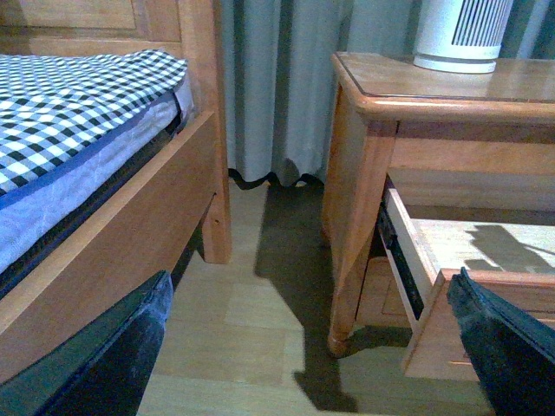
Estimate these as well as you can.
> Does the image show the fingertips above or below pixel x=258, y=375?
The fingertips appear above pixel x=258, y=375 in the image.
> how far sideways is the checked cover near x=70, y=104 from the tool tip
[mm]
Something like 206 millimetres to the left.
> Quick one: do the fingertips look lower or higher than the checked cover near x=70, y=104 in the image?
In the image, the fingertips appear lower than the checked cover near x=70, y=104.
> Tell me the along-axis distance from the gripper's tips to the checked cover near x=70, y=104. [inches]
Estimated 10.2 inches.
